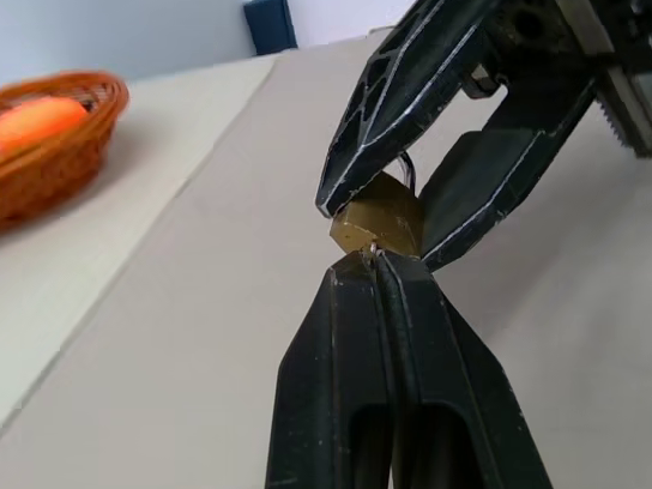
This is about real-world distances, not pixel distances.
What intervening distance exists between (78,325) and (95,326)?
0.046 ft

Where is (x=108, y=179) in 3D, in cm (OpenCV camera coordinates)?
(-19.9, -6.0, 43.1)

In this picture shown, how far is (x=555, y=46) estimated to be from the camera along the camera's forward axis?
11.9 centimetres

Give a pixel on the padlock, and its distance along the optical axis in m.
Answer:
(376, 218), 0.113 m

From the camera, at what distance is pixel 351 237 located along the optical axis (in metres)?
0.113

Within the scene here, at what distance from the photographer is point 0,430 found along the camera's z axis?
0.237 metres

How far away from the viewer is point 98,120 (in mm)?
417

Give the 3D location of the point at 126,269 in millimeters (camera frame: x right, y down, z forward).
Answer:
(-136, 17, 322)

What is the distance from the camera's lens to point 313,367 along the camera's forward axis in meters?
0.064

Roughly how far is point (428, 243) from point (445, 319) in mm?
47

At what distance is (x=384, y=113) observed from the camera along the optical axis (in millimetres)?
98

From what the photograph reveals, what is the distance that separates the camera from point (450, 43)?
0.098 meters

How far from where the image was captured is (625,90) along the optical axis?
117mm

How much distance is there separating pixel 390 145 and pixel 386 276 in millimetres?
32

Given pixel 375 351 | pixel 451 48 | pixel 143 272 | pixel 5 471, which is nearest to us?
pixel 375 351

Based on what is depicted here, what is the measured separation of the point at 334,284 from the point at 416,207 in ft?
0.178

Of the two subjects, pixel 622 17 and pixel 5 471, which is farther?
pixel 5 471

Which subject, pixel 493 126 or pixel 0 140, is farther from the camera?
pixel 0 140
